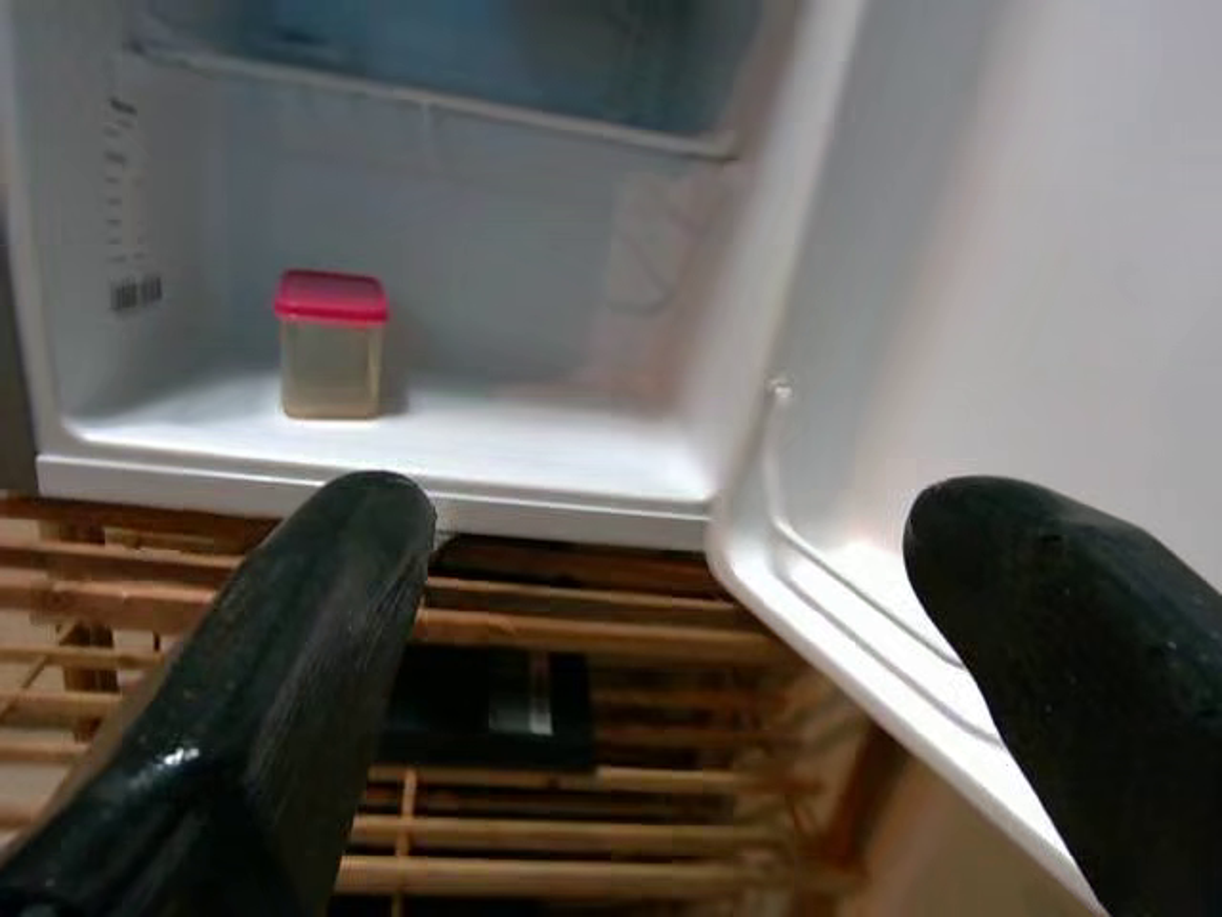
**Which of the container @ (333, 314) and the wooden rack is at the front, depth-wise?**
the container

**will need to grip the container @ (333, 314), how wide is it
Roughly is fine.**
2 inches

